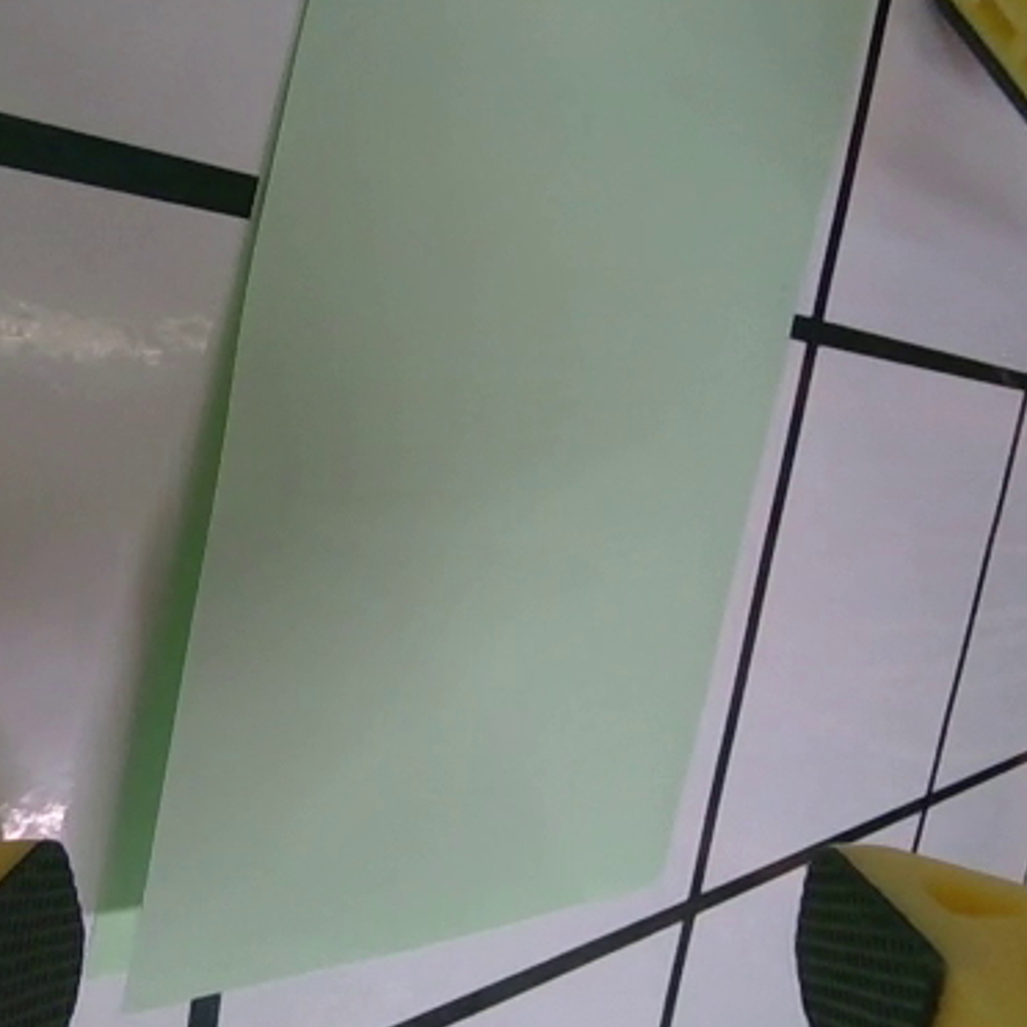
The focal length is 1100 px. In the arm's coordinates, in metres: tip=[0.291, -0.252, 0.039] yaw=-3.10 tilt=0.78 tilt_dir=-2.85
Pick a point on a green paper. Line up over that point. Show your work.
Green paper: at (583, 34)
Going straight down, the gripper lands at: (239, 763)
Gap right in the picture ≈ 0.049 m
Gap up in the picture ≈ 0.075 m
Picture right, in the arm's axes = (cos(yaw), sin(yaw)) = (cos(-3.10), sin(-3.10)) = (-0.999, -0.042)
Picture up, in the arm's axes = (-sin(yaw), cos(yaw)) = (0.042, -0.999)
Move = gap right × picture right + gap up × picture up = 0.049 × (-0.999, -0.042) + 0.075 × (0.042, -0.999) = (-0.046, -0.077) m
Target = tip + move = (0.291, -0.252) + (-0.046, -0.077) = (0.245, -0.329) m
Length of the move = √((-0.046)² + (-0.077)²) = 0.090 m
Lined up already (within 0.02 m)? 0.090 ≥ 0.02, so no
